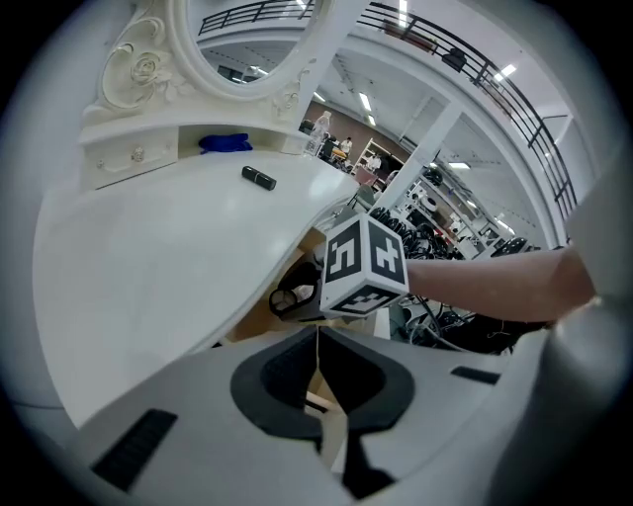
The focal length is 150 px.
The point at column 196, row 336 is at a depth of 91 millimeters.
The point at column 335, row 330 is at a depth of 99 millimeters.
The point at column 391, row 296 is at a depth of 127 millimeters.
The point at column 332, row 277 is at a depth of 141 millimeters.
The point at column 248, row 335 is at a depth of 222 millimeters.
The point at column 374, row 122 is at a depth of 3506 millimeters.
